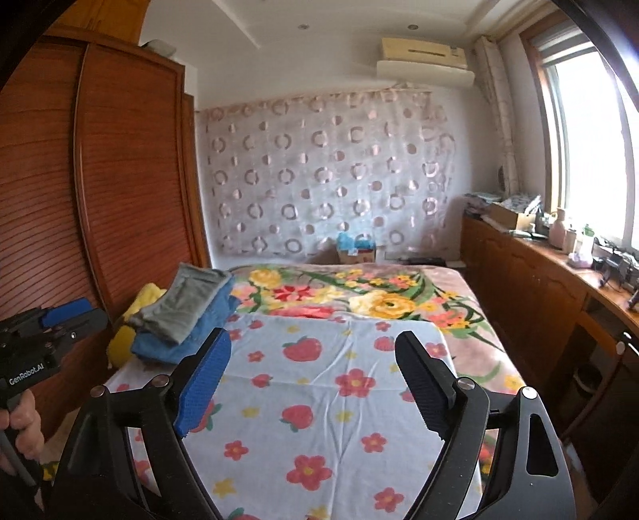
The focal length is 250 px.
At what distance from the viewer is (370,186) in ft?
6.555

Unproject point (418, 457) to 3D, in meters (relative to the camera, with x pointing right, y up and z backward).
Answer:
(0.141, -0.255, -0.230)

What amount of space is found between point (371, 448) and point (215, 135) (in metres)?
2.481

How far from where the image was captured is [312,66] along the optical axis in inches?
65.17

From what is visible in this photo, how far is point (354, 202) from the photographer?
2.074 m

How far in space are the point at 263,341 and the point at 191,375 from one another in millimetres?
451

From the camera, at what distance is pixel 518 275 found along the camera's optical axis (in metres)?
1.136

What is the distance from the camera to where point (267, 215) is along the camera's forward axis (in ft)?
7.245

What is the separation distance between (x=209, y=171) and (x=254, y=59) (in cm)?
121.4

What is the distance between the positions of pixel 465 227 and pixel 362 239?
979 millimetres

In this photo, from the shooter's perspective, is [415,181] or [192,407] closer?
[192,407]

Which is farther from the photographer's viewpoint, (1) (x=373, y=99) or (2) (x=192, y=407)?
(1) (x=373, y=99)

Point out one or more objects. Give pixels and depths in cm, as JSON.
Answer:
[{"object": "strawberry-print sheet", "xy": [320, 384], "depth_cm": 38.5}]

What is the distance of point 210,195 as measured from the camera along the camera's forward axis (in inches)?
86.70

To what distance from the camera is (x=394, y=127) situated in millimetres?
1755

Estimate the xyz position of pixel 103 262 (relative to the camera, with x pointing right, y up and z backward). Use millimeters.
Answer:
(-824, 10, -706)

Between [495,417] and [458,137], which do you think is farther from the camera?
[458,137]

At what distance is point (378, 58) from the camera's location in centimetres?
153.5
